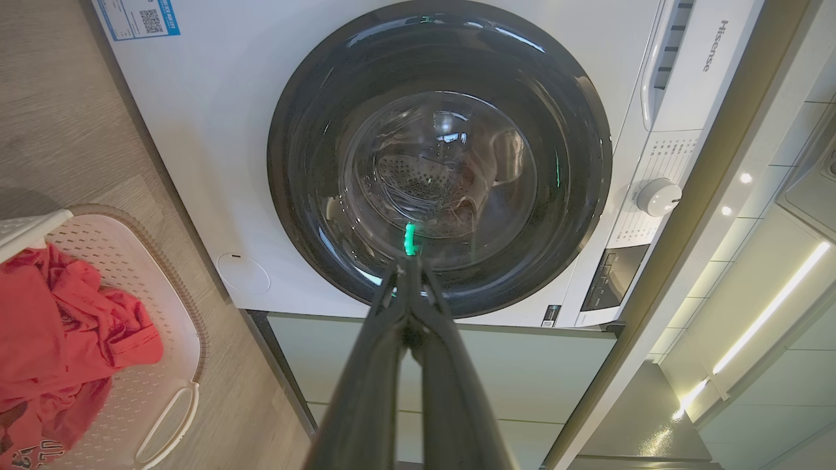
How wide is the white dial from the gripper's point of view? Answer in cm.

4.7 centimetres

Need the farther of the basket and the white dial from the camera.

The white dial

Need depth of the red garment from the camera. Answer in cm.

35.4 centimetres

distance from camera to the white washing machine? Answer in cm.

42.2 centimetres

